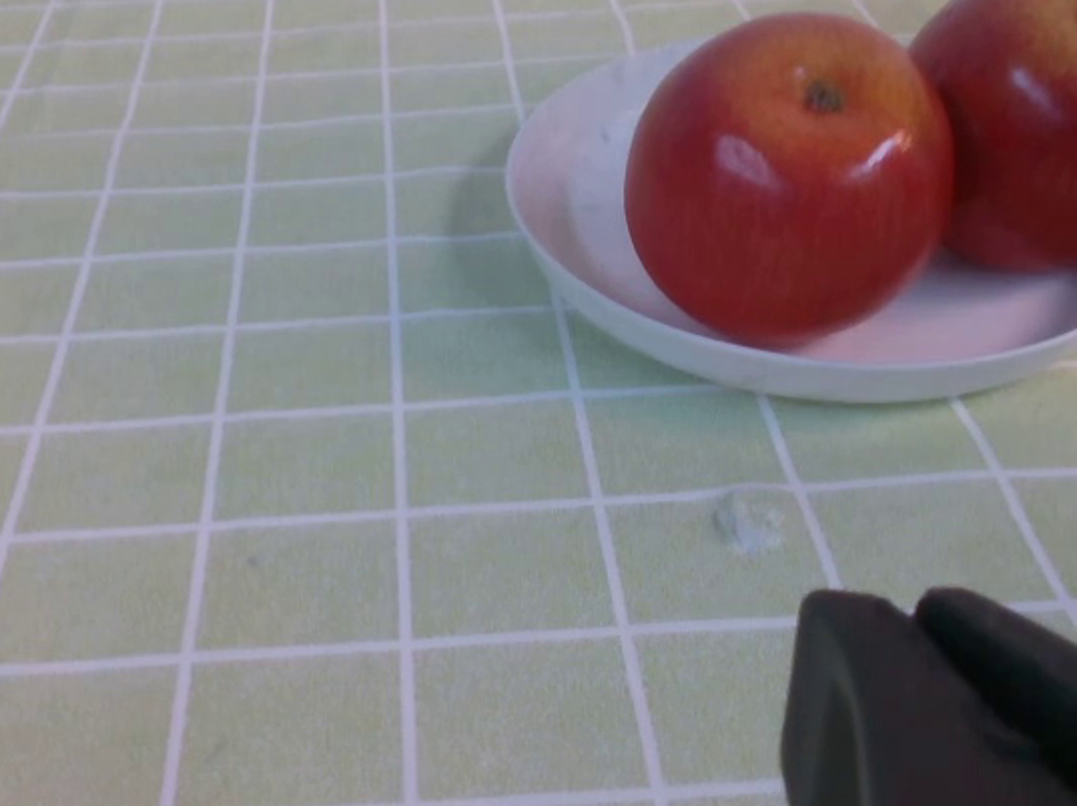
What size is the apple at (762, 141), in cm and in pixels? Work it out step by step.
Physical size ≈ 7.8 cm
Edges: (698, 47), (877, 308)
Apparent size = √((877 - 698)² + (308 - 47)²) = 316 px
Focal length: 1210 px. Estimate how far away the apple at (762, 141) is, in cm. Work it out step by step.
Depth = focal length · physical size / apparent size = 1210 · 7.8 / 316 = 29.9 cm
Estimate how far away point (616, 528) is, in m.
0.288
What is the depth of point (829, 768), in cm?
10.0
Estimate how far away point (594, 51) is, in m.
0.476
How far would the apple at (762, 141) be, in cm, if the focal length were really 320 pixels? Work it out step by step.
Depth = focal length · physical size / apparent size = 320 · 7.8 / 316 = 7.9 cm
